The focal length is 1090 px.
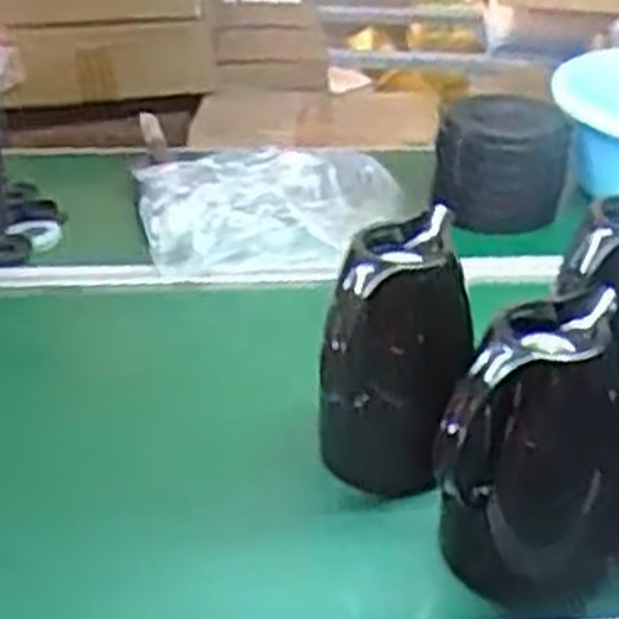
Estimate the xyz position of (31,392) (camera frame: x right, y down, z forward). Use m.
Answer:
(-0.294, 0.088, 1.176)

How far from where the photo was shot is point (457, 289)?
32.95 inches

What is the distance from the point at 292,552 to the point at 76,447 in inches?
14.26

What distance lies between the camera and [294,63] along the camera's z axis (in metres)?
2.026

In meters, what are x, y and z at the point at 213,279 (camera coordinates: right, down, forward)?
(-0.104, -0.033, 1.194)

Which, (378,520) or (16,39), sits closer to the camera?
(378,520)

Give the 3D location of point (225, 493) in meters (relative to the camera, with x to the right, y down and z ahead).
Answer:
(-0.080, 0.175, 1.036)

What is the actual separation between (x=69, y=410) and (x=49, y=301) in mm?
118

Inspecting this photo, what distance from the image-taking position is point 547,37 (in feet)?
8.872

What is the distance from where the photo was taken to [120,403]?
1.161m

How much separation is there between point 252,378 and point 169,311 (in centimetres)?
13.0

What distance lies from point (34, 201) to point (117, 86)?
0.678m

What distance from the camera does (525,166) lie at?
4.186 ft

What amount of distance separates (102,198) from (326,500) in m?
0.558

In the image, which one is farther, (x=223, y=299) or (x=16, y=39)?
(x=16, y=39)

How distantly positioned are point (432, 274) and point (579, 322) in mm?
122

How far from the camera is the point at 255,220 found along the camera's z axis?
1160 mm

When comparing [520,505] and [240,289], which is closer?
[520,505]

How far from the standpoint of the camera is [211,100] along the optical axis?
75.19 inches

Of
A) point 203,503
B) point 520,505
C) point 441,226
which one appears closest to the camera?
point 520,505

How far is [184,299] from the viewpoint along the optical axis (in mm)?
1156

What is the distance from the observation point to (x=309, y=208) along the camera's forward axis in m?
1.242

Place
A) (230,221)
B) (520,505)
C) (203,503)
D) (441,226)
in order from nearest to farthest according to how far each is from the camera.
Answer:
(520,505)
(441,226)
(203,503)
(230,221)
